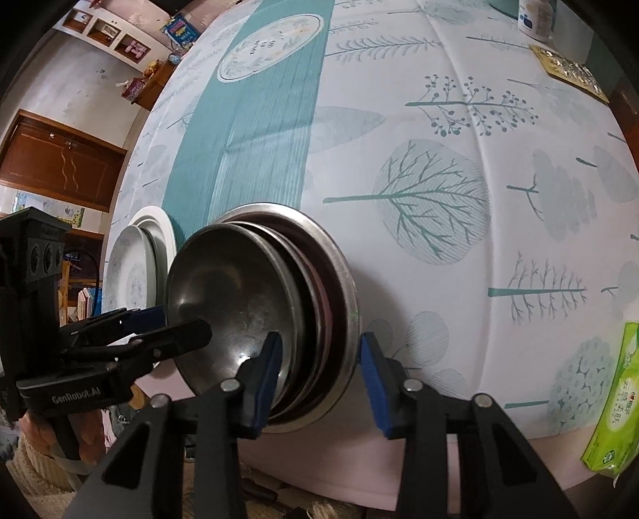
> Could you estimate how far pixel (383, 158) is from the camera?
0.170 metres
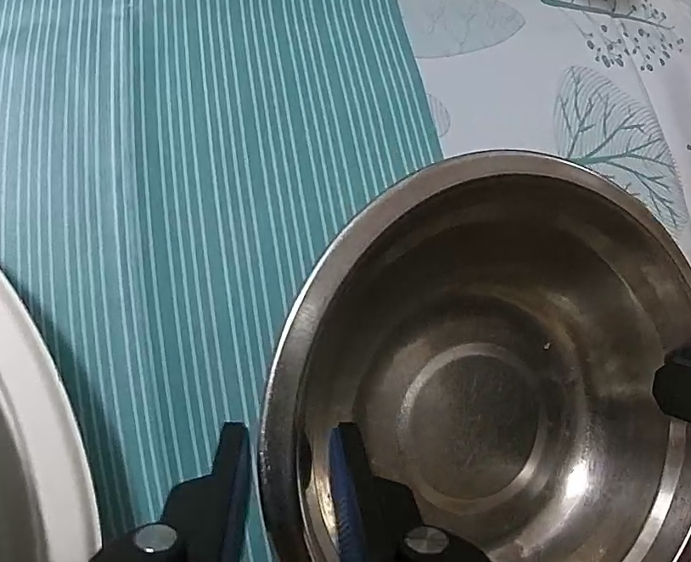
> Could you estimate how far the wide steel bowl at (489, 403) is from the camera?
0.165 metres
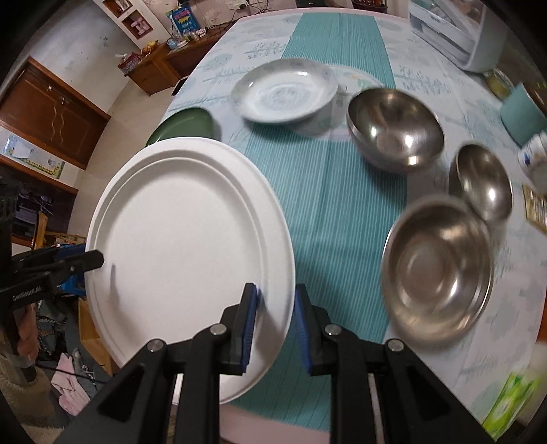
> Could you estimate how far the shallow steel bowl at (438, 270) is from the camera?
0.192 metres
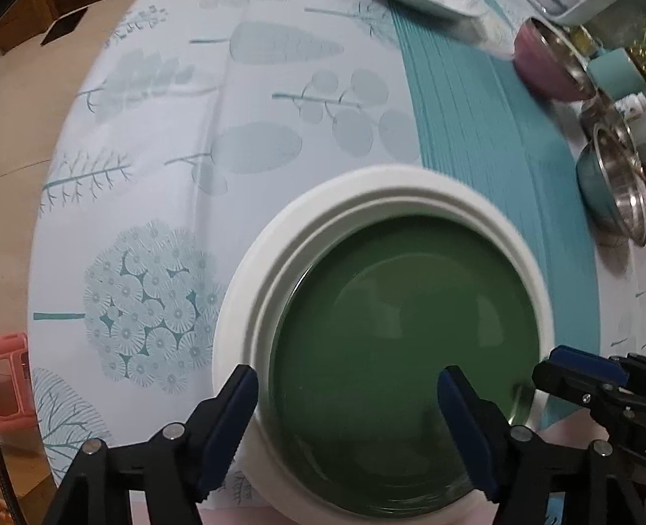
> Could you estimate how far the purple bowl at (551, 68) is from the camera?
0.206 metres
